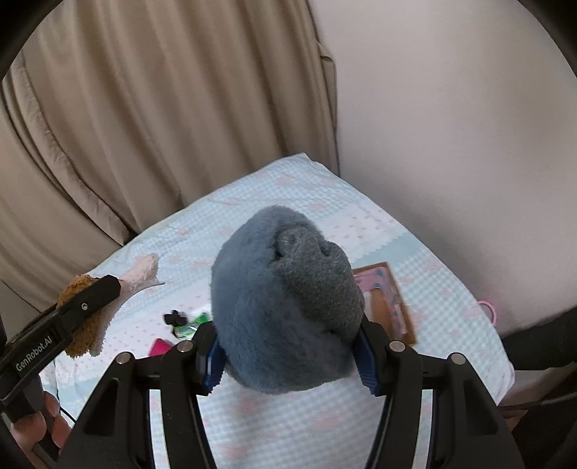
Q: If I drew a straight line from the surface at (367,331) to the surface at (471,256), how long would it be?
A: 27.2 inches.
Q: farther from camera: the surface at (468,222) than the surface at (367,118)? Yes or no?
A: No.
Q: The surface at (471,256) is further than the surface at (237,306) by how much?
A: 17.3 inches.
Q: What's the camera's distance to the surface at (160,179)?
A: 32.7 inches.
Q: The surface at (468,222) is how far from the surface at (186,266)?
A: 35.2 inches.
